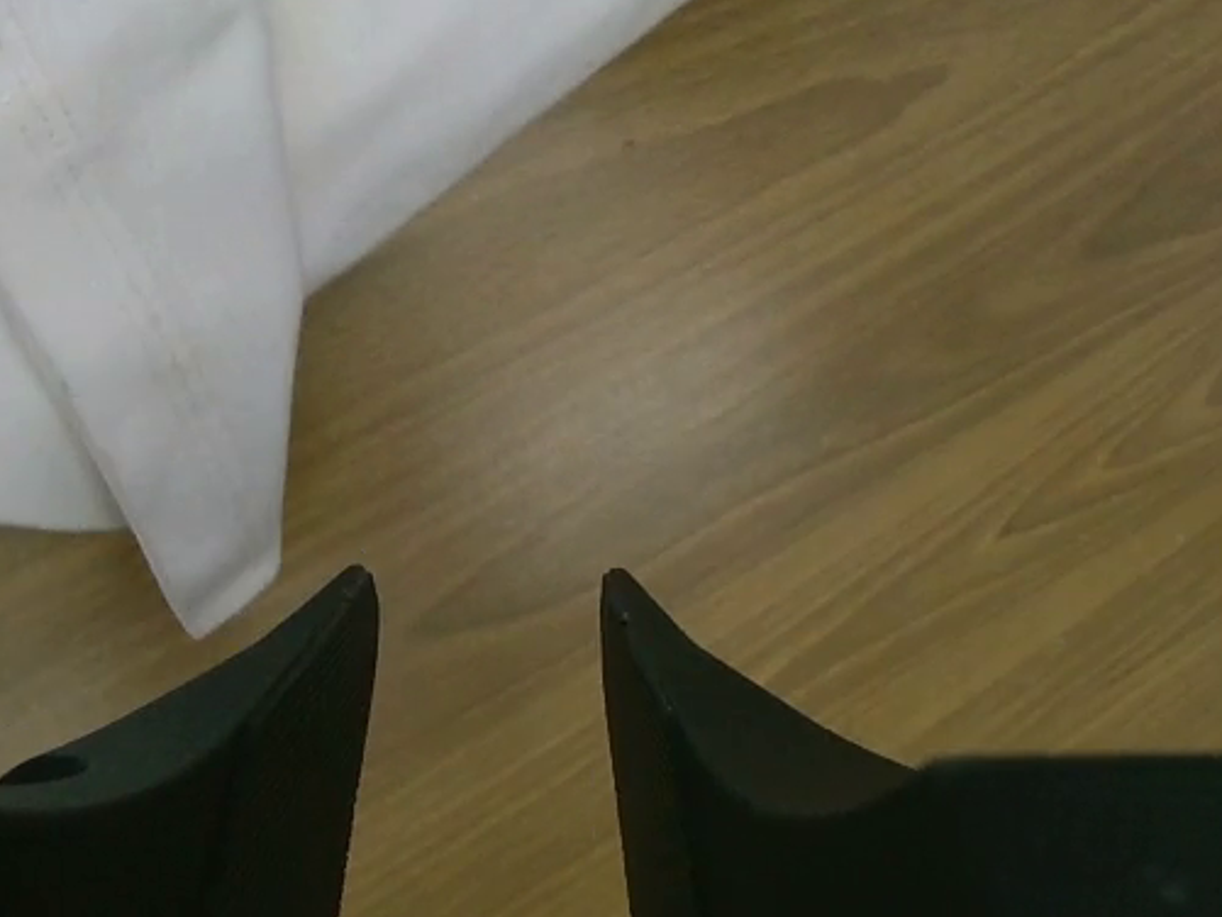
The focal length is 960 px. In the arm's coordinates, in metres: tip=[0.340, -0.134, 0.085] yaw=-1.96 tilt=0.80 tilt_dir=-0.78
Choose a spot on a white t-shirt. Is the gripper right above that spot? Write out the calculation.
White t-shirt: pixel (103, 310)
Going straight down, the gripper lands at: (383, 510)
Gap right in the image ≈ -0.054 m
Gap up in the image ≈ 0.044 m
Image right, in the arm's axes = (cos(yaw), sin(yaw)) = (cos(-1.96), sin(-1.96)) = (-0.379, -0.925)
Image up, in the arm's axes = (-sin(yaw), cos(yaw)) = (0.925, -0.379)
Move = gap right · image right + gap up · image up = -0.054 · (-0.379, -0.925) + 0.044 · (0.925, -0.379) = (0.061, 0.033) m
Target = tip + move = (0.340, -0.134) + (0.061, 0.033) = (0.401, -0.101) m
Length of the move = √(0.061² + 0.033²) = 0.069 m
Lined up (within 0.02 m)? 0.069 ≥ 0.02, so no
